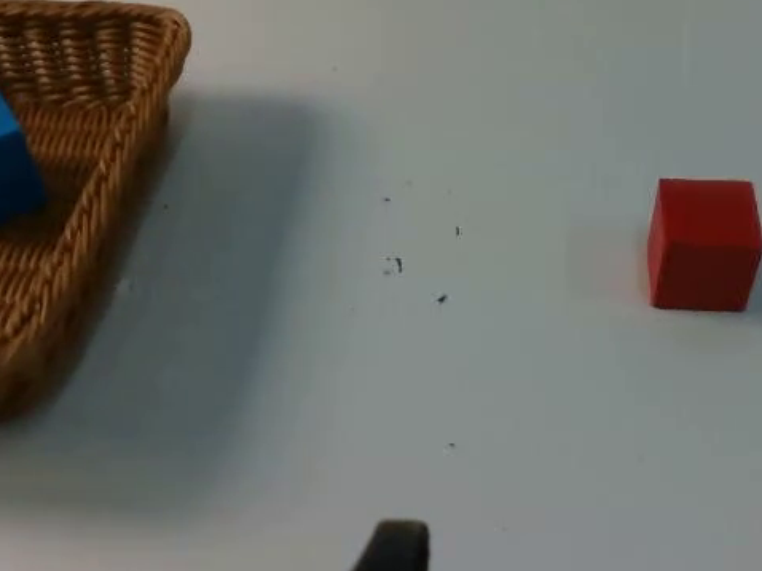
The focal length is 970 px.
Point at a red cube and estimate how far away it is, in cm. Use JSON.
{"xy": [705, 246], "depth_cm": 48.7}
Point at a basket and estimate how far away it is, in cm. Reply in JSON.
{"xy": [110, 200], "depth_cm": 50.3}
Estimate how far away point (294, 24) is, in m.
0.722
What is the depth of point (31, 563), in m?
0.433
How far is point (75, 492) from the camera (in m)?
0.457
